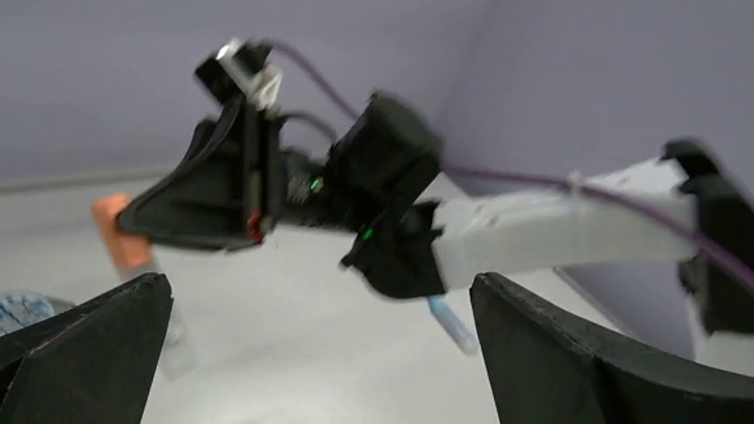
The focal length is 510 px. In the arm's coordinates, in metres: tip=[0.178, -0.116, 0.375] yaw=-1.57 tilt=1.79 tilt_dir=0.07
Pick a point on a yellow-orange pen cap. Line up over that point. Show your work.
Yellow-orange pen cap: pixel (131, 250)
Going straight down, the gripper lands: below the image
Gap right in the image ≈ -0.089 m
Gap up in the image ≈ 0.120 m
Image right, in the arm's axes = (cos(yaw), sin(yaw)) = (cos(-1.57), sin(-1.57)) = (0.001, -1.000)
Image up, in the arm's axes = (-sin(yaw), cos(yaw)) = (1.000, 0.001)
Move = gap right × image right + gap up × image up = -0.089 × (0.001, -1.000) + 0.120 × (1.000, 0.001) = (0.120, 0.089) m
Goal = tip + move = (0.178, -0.116) + (0.120, 0.089) = (0.298, -0.027) m
Distance to move = √(0.120² + 0.089²) = 0.149 m
Lined up before the move (within 0.02 m)? 0.149 ≥ 0.02, so no
